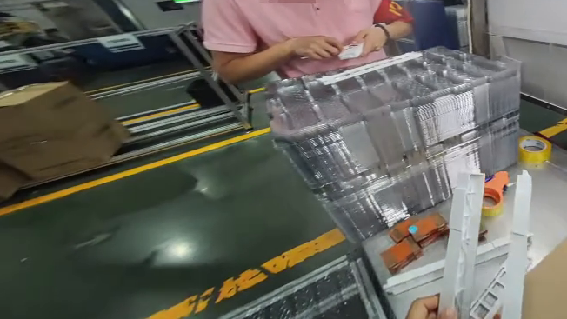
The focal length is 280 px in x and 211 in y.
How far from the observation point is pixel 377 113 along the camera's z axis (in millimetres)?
510

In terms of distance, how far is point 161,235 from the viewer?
2735 millimetres

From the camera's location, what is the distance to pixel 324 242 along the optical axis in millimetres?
1737

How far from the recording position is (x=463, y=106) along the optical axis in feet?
1.652

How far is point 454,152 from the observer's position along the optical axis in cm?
61.3

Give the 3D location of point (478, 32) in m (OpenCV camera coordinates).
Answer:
(0.542, -0.507, 0.653)

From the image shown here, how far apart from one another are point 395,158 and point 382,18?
615 millimetres

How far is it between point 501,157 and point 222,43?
0.864 m

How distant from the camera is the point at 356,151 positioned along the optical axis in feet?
1.887

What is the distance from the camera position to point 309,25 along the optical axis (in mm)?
731

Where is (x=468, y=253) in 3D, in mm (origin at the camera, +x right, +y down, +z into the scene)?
(217, 170, 347)

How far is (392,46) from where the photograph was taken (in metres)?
2.509

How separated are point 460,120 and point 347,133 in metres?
0.253

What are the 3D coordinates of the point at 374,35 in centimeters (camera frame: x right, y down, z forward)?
(19.2, -42.9, 67.9)

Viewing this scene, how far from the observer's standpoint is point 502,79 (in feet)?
1.535
